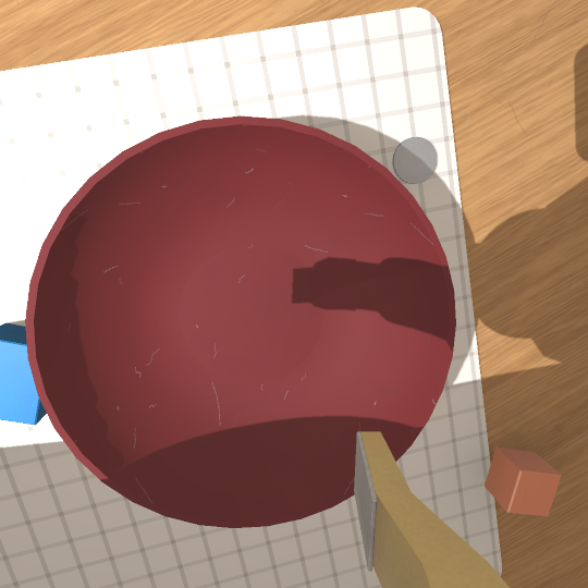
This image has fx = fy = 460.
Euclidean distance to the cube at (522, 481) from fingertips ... 22 cm
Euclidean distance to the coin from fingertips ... 19 cm
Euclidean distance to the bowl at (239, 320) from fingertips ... 14 cm
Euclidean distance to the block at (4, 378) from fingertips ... 15 cm
